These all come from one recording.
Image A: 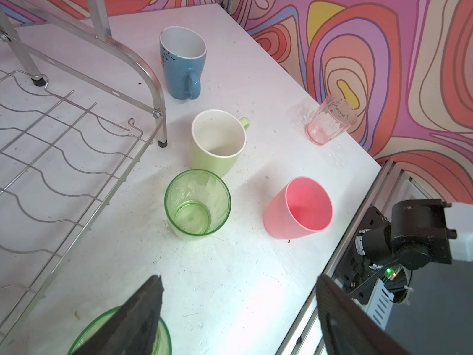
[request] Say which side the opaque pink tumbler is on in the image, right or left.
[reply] right
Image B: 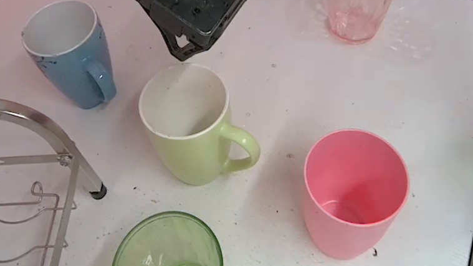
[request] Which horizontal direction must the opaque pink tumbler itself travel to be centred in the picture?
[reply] left
